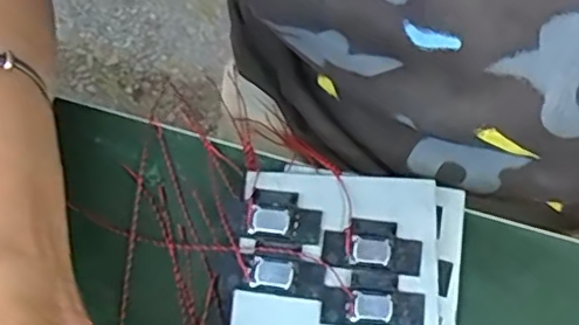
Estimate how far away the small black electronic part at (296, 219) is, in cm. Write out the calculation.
Edges: (242, 234), (321, 234)
True size ≈ 3.2 cm
Size in the image = 321 - 242 = 79 px
Focal length ≈ 670 px
Distance from the camera = focal length × true size / size in the image = 670 × 3.2 / 79 = 27.1 cm
